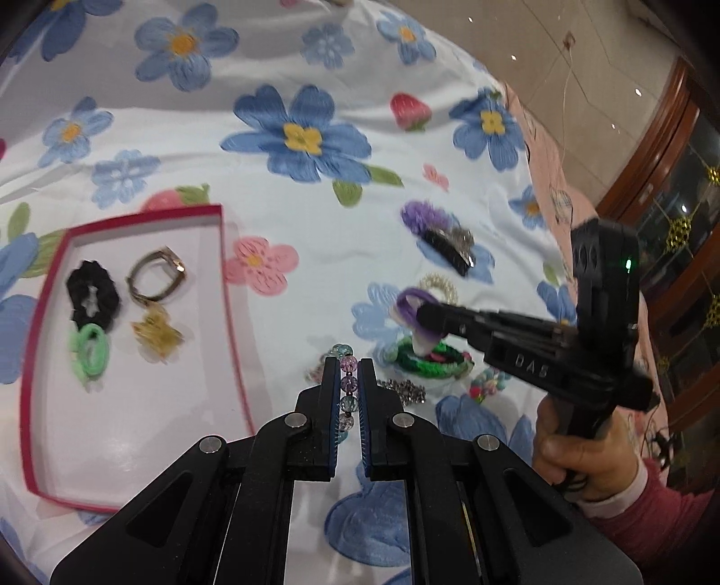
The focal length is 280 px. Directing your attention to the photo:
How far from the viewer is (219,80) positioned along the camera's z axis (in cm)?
32.2

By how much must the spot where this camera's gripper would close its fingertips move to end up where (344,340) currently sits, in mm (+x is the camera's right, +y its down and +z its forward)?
(-2, 6, 125)

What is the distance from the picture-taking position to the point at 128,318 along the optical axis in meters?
0.194

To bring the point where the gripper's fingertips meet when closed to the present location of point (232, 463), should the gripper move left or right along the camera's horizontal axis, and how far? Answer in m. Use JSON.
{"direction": "left", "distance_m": 0.032}

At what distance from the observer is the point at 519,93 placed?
751 millimetres

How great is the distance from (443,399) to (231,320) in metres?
0.204

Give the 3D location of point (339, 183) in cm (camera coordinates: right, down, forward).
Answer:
(-1.1, -17.0, 39.6)

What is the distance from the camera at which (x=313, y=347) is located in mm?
241

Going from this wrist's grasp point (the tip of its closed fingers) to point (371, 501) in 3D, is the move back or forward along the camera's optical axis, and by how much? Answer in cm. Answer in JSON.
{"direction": "forward", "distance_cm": 2.1}

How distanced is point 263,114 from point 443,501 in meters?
0.549

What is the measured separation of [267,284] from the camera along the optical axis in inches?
10.43

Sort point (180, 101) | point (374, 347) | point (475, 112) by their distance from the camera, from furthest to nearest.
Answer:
1. point (475, 112)
2. point (180, 101)
3. point (374, 347)

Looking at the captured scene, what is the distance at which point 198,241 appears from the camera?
0.882ft

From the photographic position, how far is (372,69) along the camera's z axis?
0.441 m

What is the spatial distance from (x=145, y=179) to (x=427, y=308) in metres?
0.386

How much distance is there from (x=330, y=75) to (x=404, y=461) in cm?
60.1

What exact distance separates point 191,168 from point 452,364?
1.336ft

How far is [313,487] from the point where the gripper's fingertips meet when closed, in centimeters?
9.3

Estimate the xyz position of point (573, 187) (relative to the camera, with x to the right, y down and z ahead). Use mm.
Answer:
(1096, -525, 932)

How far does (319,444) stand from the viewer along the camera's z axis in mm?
71

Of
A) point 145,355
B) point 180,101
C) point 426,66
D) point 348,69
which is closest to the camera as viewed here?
point 145,355

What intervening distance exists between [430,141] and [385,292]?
488 mm

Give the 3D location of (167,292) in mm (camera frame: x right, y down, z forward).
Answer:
(-164, -3, 215)

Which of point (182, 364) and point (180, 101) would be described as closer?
point (182, 364)

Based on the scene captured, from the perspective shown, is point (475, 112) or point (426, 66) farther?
point (475, 112)

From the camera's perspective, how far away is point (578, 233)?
0.495 ft
